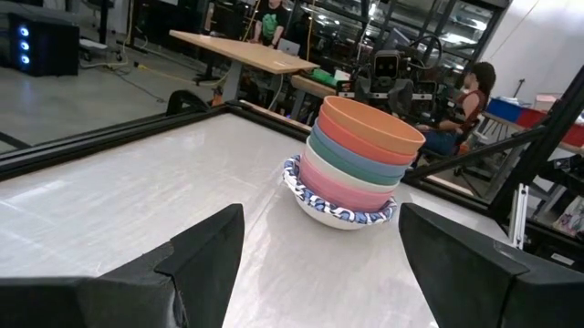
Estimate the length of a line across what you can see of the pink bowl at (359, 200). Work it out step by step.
Real size ≈ 12.9 cm
Edges: (299, 172), (381, 205)
Size in the image = √((381 − 299)² + (205 − 172)²) = 88 px
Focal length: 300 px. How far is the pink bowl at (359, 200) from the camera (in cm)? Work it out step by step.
Depth = focal length × real size / size in the image = 300 × 12.9 / 88 = 44.0 cm
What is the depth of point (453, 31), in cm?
471.3
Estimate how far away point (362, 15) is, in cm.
411.5
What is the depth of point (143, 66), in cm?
456.0
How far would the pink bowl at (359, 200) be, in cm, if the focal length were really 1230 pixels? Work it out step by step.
Depth = focal length × real size / size in the image = 1230 × 12.9 / 88 = 180.3 cm
